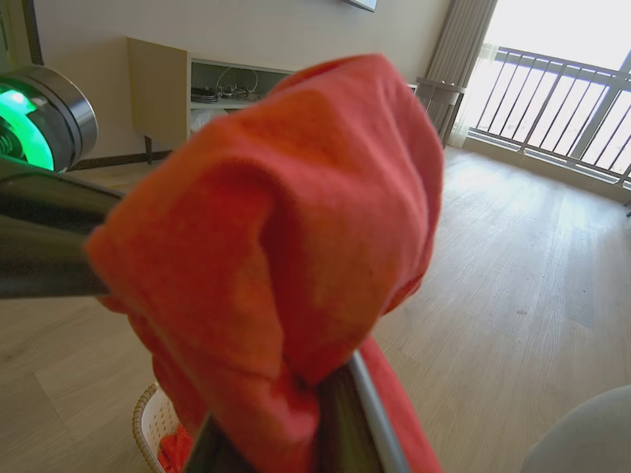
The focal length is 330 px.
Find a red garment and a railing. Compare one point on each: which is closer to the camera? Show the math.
Red garment: at (177, 442), depth ~ 50.4 cm
Railing: at (592, 117), depth ~ 261.0 cm
Comparison: 50.4 < 261.0
Answer: red garment
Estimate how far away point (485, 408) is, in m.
0.69
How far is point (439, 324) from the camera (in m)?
0.90
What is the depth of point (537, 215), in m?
1.82
